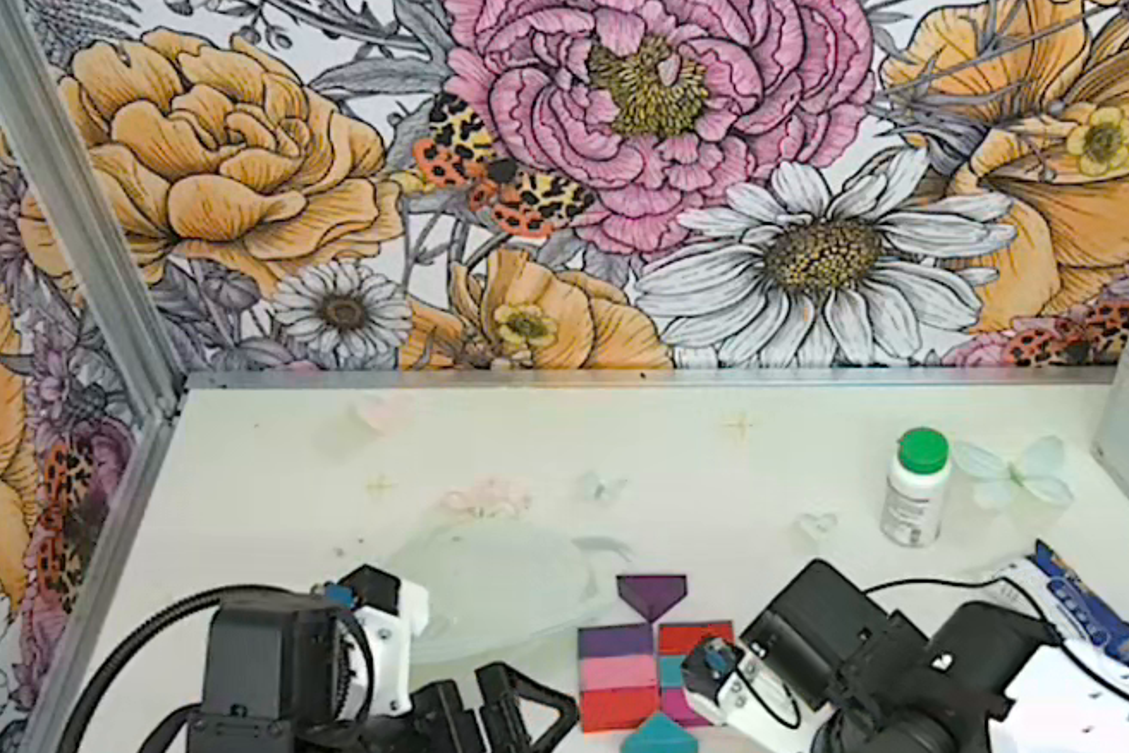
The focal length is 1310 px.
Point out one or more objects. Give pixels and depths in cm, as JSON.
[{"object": "purple triangular block", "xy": [650, 593], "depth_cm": 107.1}, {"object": "teal triangle lower cluster", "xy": [657, 740], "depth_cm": 97.5}, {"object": "white bottle green cap", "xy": [909, 508], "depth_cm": 107.7}]
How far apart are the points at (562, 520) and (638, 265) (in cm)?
24.3
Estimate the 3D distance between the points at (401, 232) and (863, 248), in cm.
41.0
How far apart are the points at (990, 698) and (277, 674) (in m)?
0.331
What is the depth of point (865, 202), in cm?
112.8
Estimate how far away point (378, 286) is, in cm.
120.2
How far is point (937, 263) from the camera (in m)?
1.184
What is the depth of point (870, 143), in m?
1.082
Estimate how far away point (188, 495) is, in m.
1.162
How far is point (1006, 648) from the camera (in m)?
0.610
